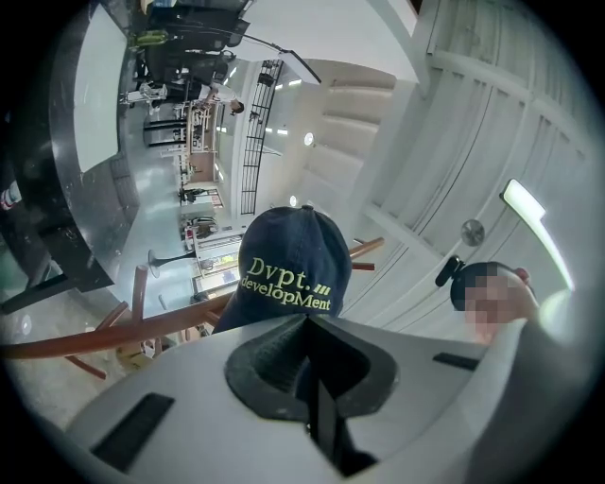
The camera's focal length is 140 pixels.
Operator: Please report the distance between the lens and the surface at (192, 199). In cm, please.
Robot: 600.1 cm
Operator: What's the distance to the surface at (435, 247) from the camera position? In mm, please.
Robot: 1205 mm
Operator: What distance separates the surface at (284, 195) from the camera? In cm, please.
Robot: 749.4 cm
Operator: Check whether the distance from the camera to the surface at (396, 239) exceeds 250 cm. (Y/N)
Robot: N
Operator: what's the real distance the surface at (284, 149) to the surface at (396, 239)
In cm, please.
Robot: 675.8 cm
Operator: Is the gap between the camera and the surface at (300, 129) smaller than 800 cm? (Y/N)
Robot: Y
